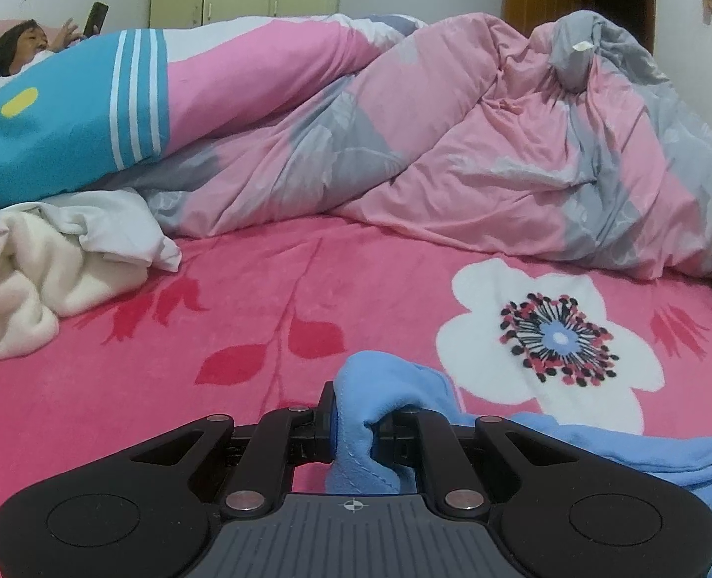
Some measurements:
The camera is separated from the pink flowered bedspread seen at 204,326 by 29 centimeters.
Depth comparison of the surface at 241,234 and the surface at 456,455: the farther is the surface at 241,234.
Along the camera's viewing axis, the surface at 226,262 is 37 centimeters out.
